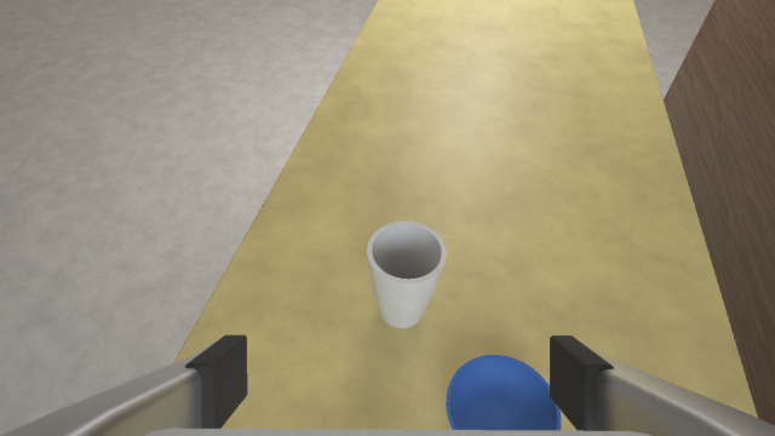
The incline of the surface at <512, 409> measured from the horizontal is 0°.
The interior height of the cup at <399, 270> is 9 cm.
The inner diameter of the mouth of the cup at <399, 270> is 6 cm.
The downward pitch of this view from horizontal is 47°.
